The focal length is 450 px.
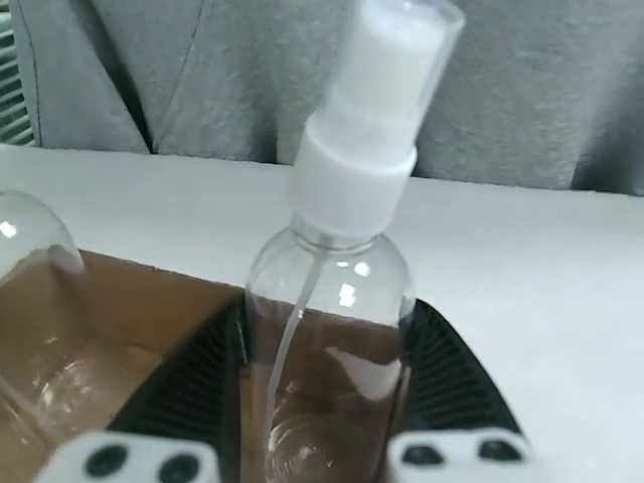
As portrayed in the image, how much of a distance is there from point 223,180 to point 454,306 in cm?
20.2

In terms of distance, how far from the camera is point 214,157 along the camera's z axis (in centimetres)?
38.4

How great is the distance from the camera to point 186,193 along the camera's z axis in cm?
34.3

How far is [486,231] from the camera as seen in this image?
30.9cm

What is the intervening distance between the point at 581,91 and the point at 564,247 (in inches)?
4.07

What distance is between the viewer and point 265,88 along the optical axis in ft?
1.084

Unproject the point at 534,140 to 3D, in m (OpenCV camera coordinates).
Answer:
(0.147, -0.073, 0.327)

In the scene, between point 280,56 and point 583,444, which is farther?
point 280,56

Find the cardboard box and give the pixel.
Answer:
(121, 302)

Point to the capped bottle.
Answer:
(332, 342)

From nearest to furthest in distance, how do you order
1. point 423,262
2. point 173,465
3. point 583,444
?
point 173,465
point 583,444
point 423,262

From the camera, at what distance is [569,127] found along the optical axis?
12.63 inches

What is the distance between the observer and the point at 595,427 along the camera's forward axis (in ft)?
0.662

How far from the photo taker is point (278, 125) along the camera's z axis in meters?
0.353

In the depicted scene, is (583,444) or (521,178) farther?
(521,178)

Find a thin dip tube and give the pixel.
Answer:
(283, 353)

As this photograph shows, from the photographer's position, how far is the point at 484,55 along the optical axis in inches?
11.38

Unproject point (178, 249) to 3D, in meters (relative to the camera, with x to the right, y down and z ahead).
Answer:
(-0.100, 0.005, 0.299)

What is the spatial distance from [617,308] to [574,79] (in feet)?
0.482

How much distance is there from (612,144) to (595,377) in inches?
7.67
